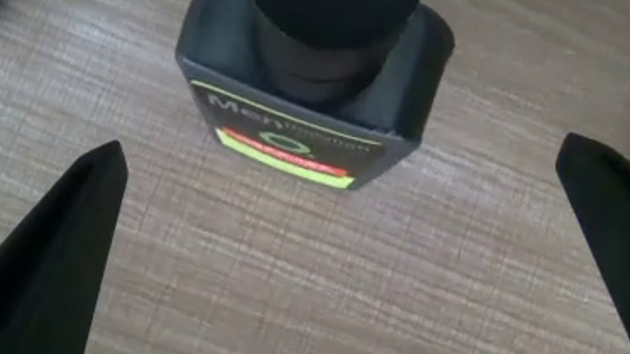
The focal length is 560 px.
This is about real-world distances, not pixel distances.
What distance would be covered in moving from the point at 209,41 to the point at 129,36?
0.12 meters

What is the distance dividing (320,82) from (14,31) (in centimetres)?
17.3

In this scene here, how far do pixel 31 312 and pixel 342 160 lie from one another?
9.9 centimetres

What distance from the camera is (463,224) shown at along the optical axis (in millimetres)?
229

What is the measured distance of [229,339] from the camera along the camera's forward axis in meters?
0.22

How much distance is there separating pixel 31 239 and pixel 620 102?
0.24 meters

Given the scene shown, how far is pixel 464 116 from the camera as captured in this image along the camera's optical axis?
9.15 inches

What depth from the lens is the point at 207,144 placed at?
22.3 cm

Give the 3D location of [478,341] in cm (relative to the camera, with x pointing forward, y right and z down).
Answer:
(22.5, 6.6, 6.7)

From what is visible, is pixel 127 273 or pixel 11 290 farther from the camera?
pixel 127 273

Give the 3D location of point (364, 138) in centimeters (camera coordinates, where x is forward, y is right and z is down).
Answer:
(12.9, 1.1, -0.9)

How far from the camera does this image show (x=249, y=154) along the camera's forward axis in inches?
8.33

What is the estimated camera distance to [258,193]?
22.3 cm

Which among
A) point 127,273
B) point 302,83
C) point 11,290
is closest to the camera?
point 11,290

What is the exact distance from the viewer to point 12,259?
83 mm

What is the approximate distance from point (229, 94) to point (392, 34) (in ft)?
0.17

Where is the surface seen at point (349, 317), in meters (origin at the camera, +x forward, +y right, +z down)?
(0.222, 0.014, 0.057)

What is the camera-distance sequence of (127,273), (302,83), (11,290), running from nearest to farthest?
(11,290), (302,83), (127,273)

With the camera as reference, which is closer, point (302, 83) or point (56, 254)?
point (56, 254)

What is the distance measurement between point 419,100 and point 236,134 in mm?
73

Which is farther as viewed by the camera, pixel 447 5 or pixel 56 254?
pixel 447 5

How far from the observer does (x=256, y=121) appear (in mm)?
148

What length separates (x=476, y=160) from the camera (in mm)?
231
